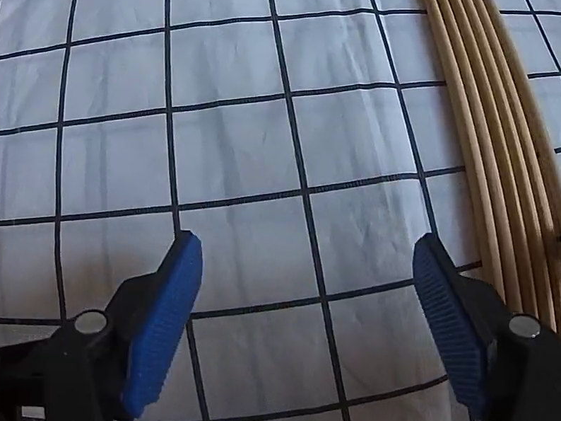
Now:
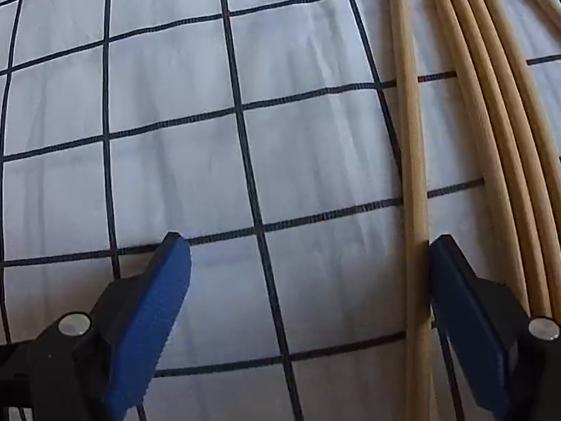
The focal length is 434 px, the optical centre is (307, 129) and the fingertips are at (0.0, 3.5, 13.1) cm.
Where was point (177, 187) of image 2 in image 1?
[235, 156]
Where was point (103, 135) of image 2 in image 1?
[167, 108]
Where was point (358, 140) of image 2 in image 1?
[384, 127]
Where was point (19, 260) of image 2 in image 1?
[78, 215]
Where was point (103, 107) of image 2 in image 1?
[166, 84]
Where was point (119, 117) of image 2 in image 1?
[181, 94]
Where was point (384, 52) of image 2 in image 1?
[403, 60]
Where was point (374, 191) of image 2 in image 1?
[397, 168]
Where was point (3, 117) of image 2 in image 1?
[62, 86]
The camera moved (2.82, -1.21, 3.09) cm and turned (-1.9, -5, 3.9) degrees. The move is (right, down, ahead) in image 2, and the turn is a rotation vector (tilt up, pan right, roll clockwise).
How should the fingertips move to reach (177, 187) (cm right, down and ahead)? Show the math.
In image 1: (235, 156)
Lens distortion: small
Without the rotation = (235, 156) rotated by (1.9, 5, -3.9) degrees = (275, 145)
Shift in x = 275 − 177 = 98 px
Pixels from centre = 275 − 307 = -32 px
Depth = (focal length × move right − pixels from centre × move ahead) / shift = (434 × 2.82 − (-32) × 3.09) / 98 = (1223.88 − (-98.88)) / 98 = 1322.76 / 98 = 13.5 cm
Right of the camera ≈ -4.2 cm
Down from the camera ≈ 1.9 cm
Offset = (right, down, depth) − fingertips = (-4.2, 1.9, 13.5) − (0.0, 3.5, 13.1) = (-4.2, -1.6, 0.4) cm
Would closing now pinch that exact spot? maybe
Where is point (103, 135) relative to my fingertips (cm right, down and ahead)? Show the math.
In image 1: (167, 108)
Lens distortion: too large to triangulate
Estimated depth ≈ 13.6 cm
Right of the camera ≈ -6.9 cm
Down from the camera ≈ 0.2 cm
Offset = (right, down, depth) − fingertips = (-6.9, 0.2, 13.6) − (0.0, 3.5, 13.1) = (-6.9, -3.3, 0.5) cm
Would closing now pinch that exact spot? no
